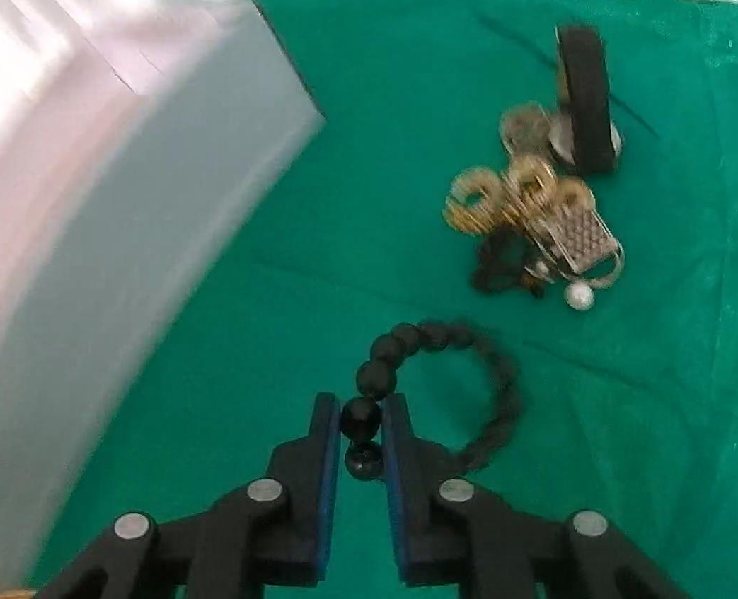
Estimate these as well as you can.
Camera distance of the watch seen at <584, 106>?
14.5 centimeters

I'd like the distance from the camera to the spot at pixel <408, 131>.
21.6 centimeters

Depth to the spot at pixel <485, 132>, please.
20.0 centimeters

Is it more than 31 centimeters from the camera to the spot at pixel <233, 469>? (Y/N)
N

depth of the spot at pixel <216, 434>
18.5 centimeters

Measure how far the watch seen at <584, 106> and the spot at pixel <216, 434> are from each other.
21.3 centimeters

